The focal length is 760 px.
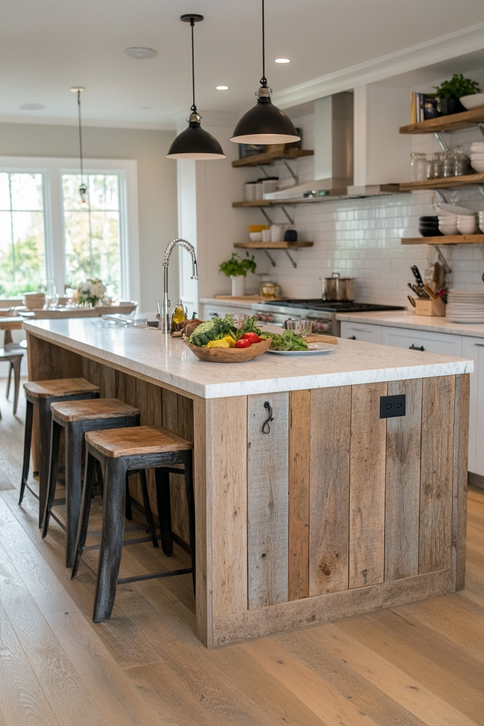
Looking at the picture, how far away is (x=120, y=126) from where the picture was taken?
8.20 meters

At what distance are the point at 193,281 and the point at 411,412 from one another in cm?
486

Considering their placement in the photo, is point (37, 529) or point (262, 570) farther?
point (37, 529)

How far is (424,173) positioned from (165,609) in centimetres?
351

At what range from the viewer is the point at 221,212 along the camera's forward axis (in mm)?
7469

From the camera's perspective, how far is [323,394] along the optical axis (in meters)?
2.62

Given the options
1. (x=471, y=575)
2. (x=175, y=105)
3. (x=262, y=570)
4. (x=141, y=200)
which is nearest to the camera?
(x=262, y=570)

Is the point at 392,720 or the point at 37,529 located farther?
the point at 37,529

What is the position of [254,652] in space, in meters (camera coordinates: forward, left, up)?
(2.52, -0.04, -0.95)

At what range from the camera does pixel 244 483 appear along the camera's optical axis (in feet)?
8.27

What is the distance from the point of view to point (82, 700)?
225 cm

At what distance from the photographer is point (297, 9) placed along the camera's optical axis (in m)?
4.15

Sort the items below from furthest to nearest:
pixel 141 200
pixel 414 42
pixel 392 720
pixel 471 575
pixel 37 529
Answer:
pixel 141 200, pixel 414 42, pixel 37 529, pixel 471 575, pixel 392 720

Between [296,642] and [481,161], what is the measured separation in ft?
10.4

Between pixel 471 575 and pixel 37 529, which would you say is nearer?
pixel 471 575

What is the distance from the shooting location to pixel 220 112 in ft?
23.6

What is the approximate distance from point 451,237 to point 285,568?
9.52 feet

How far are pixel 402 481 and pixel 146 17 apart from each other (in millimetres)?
3030

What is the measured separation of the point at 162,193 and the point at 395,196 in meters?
3.47

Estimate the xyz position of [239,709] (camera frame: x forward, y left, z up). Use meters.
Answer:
(2.19, 0.01, -0.99)

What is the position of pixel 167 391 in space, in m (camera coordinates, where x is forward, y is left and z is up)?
(3.54, 0.35, -0.13)

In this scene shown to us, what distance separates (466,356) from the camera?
14.2 ft

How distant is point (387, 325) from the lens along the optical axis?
16.0ft
